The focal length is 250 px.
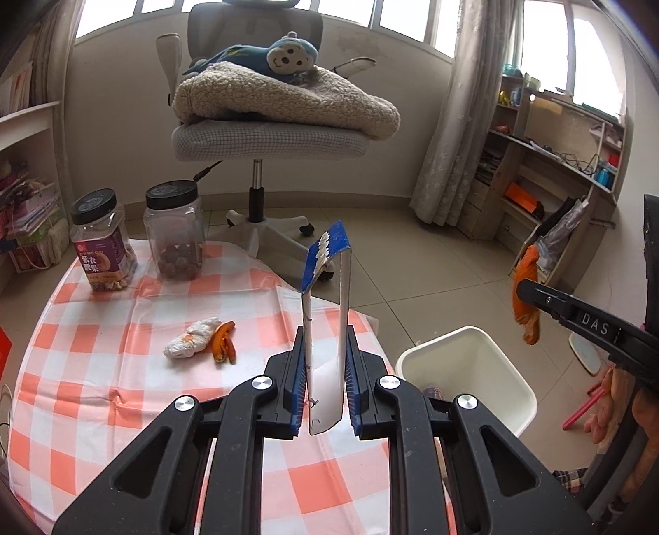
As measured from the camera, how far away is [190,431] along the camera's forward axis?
51 millimetres

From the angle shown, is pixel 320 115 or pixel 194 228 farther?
pixel 320 115

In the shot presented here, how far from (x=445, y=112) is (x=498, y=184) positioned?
54.7 cm

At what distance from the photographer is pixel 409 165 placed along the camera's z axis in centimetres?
140.8

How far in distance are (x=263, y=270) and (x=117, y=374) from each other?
30.9 cm

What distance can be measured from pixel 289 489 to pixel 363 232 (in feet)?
3.762

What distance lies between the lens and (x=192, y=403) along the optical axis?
0.062 m

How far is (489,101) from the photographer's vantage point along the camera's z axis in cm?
93.2

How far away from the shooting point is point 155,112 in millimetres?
790

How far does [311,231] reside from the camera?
1.108 meters

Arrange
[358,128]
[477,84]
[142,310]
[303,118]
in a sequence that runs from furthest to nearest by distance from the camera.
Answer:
[477,84] → [358,128] → [303,118] → [142,310]

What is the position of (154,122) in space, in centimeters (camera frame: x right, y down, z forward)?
(-78.4, -69.0, 81.9)

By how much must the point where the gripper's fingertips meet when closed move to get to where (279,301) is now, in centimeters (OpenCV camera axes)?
(-7.1, 1.1, 26.2)

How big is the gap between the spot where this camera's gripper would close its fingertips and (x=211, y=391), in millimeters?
221

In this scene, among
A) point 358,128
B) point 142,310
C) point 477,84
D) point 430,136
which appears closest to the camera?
point 142,310

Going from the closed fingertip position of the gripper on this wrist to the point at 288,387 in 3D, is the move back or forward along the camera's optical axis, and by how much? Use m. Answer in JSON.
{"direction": "back", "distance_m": 0.055}

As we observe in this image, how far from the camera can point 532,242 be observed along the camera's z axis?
1.012 meters

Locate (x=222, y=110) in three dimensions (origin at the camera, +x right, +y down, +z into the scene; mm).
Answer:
(-206, -327, 408)

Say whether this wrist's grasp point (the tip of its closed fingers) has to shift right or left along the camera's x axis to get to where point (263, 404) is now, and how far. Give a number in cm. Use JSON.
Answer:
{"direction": "left", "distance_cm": 1.9}

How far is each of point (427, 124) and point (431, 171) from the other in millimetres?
352

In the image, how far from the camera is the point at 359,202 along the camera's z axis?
1454mm

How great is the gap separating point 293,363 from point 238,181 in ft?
4.182

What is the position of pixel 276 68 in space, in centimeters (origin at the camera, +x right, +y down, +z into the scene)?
(-10.6, -45.6, 42.6)

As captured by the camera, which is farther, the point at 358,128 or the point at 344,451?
the point at 358,128

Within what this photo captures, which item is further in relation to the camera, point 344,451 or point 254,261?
point 254,261

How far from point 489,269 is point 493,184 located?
0.521m

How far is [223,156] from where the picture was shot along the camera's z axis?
414 millimetres
